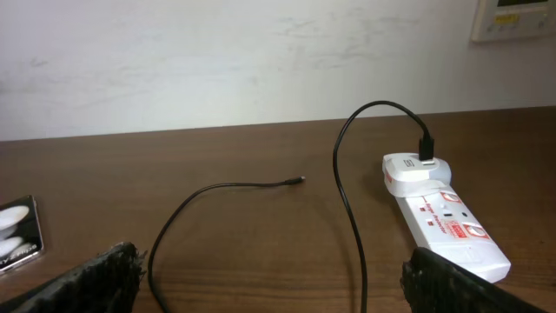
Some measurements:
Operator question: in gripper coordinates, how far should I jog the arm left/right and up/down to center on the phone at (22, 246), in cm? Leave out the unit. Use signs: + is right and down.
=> [-32.7, 18.4]
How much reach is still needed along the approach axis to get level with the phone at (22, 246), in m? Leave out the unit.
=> 0.204
